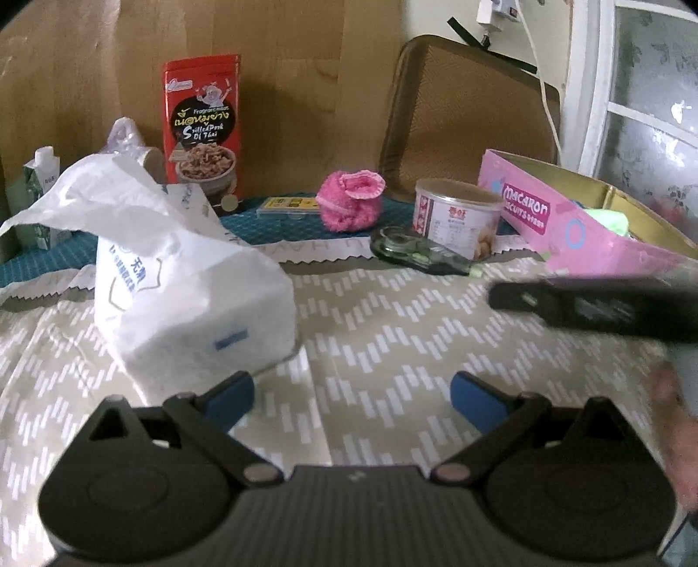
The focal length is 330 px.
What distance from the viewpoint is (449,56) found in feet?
1.257

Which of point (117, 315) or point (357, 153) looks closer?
point (117, 315)

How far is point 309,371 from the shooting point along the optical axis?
0.531 ft

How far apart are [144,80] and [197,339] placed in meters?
0.418

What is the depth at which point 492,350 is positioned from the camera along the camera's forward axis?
0.600 feet

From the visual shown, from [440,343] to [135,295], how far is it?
0.162 metres

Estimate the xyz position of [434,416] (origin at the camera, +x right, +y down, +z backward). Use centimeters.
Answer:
(3.7, 5.6, -14.5)

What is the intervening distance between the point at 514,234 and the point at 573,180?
26.8 centimetres

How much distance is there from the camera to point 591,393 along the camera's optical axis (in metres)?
0.157

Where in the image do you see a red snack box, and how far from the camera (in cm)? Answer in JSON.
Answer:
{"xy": [200, 126], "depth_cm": 27.8}

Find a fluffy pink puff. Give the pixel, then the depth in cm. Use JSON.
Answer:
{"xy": [351, 206], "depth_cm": 28.1}

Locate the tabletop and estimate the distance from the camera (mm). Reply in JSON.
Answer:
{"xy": [392, 313], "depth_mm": 206}

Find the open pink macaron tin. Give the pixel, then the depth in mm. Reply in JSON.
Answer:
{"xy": [580, 235], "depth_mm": 233}

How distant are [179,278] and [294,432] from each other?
81 millimetres

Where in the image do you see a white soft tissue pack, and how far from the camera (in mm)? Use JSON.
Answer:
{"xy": [192, 297], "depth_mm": 117}

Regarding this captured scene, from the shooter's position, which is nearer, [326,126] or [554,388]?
[554,388]

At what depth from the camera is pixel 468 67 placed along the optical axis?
1.299ft

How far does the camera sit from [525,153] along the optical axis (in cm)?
49.4

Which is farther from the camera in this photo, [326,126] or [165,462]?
[326,126]

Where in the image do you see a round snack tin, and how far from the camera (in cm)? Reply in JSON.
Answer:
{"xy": [456, 217], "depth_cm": 25.5}

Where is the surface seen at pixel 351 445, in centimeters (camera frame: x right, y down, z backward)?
(-0.2, 6.3, -13.0)

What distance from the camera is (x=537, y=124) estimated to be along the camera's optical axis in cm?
46.6

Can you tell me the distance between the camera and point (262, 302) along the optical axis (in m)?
0.141
